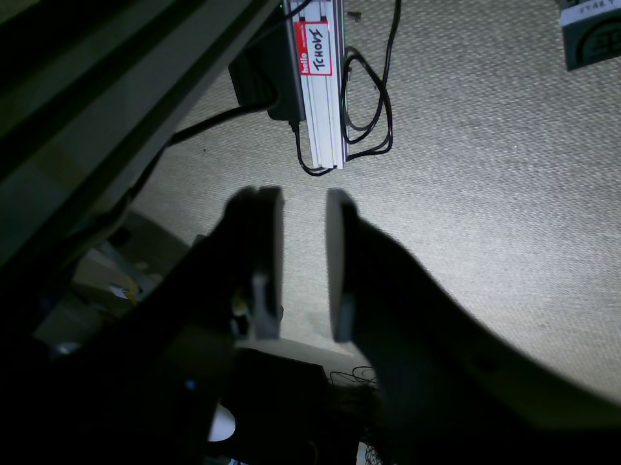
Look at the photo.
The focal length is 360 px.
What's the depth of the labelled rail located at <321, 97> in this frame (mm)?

562 mm.

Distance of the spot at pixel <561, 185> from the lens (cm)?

60.5 cm.

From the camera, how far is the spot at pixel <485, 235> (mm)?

743 mm.

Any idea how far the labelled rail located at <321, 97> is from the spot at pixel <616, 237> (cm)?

58.5 cm.

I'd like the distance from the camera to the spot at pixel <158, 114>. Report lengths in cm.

17.2 cm.

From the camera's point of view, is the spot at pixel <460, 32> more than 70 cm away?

No.

